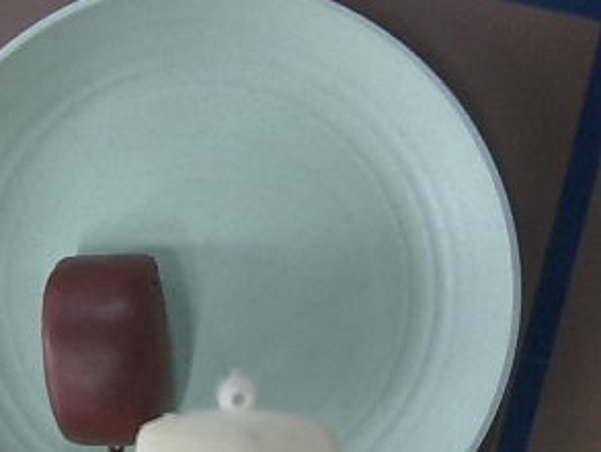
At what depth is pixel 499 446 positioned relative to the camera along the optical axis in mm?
328

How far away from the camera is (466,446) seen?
0.991ft

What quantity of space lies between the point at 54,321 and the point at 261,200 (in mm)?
82

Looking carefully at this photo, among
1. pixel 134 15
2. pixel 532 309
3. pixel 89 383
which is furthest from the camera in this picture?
pixel 532 309

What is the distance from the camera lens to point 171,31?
31.0 cm

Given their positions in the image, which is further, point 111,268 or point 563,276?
point 563,276

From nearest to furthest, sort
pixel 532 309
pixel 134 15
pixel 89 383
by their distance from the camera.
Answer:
pixel 89 383 < pixel 134 15 < pixel 532 309

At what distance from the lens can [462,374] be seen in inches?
12.18

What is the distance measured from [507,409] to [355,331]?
0.058m

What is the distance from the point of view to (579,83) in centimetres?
33.0

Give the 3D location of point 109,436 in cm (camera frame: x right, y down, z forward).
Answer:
(-6.0, 6.6, 29.0)

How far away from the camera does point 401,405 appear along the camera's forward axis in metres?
0.319

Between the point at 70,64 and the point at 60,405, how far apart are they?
111 mm

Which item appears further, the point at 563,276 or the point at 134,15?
the point at 563,276

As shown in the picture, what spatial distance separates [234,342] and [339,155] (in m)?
0.072

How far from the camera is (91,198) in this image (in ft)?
1.043

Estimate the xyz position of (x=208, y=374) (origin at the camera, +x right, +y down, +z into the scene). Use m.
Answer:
(-0.031, 0.051, 0.320)

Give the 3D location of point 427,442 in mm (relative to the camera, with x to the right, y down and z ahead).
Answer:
(41, 70, 310)

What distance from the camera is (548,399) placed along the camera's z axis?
32.9cm

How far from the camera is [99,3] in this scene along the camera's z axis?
296 mm

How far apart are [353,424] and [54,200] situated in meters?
0.127

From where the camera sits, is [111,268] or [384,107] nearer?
[111,268]

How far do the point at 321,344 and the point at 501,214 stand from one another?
7.2 centimetres
